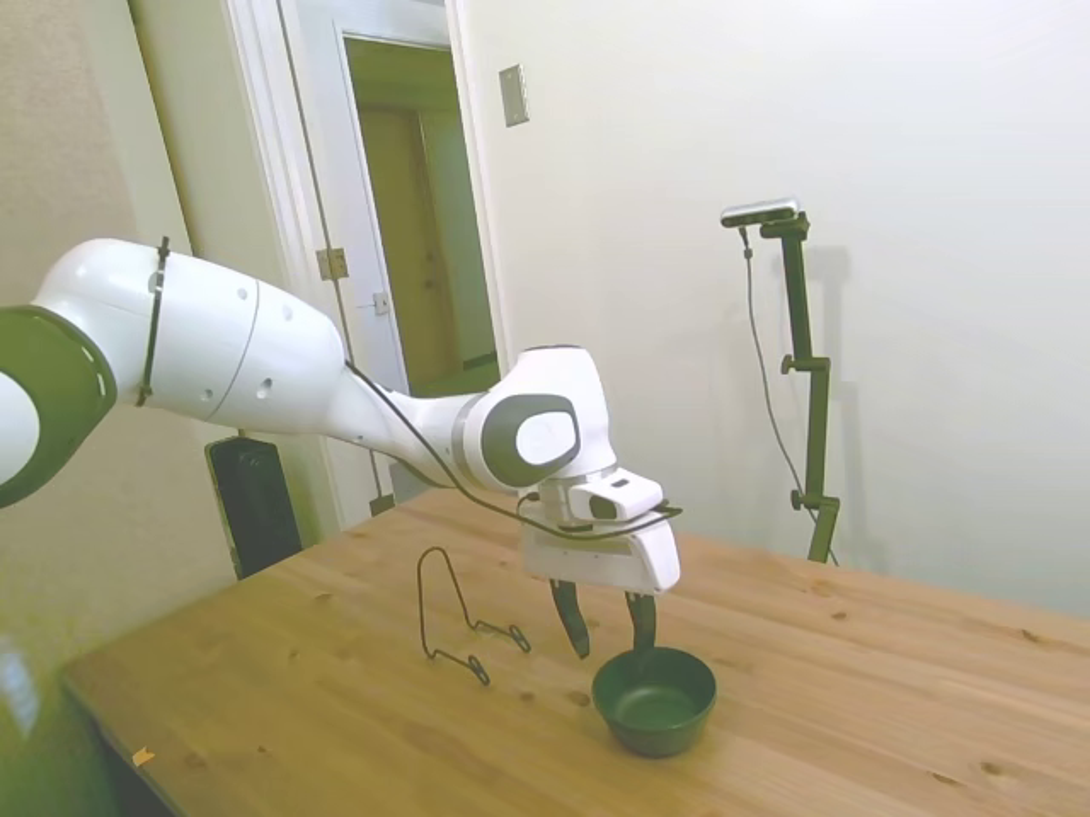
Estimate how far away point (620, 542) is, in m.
0.672
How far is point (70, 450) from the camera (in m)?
0.373
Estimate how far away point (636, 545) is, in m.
0.653
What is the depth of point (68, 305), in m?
0.400
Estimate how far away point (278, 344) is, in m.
0.458
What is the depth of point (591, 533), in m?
0.694
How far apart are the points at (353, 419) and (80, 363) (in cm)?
25.8
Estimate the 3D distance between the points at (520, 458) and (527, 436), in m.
0.021
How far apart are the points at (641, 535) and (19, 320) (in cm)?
49.4
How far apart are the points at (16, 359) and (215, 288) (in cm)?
12.8
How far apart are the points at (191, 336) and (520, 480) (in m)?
0.294
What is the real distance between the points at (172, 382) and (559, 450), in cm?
32.1
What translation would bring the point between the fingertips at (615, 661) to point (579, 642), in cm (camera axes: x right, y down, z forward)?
-3.8, -1.3, 2.1
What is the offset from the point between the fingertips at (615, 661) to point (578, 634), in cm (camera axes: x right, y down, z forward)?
-4.0, -2.3, 2.0
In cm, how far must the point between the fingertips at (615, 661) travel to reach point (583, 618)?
5.8
